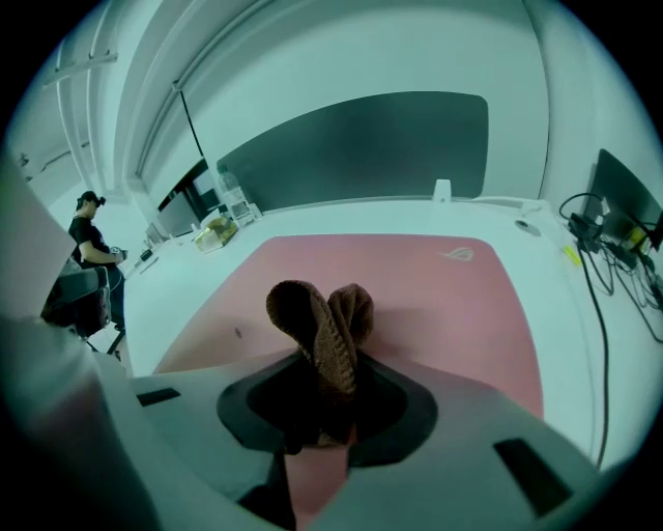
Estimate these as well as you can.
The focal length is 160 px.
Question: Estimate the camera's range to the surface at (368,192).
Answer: Approximately 0.385m.

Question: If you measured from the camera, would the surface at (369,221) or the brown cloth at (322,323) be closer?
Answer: The brown cloth at (322,323).

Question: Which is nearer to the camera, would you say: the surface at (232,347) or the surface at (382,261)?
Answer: The surface at (232,347).

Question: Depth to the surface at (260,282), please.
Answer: Approximately 0.243m.

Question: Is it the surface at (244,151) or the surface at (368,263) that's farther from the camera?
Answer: The surface at (244,151).

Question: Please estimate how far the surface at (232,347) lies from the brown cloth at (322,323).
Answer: Approximately 0.155m.

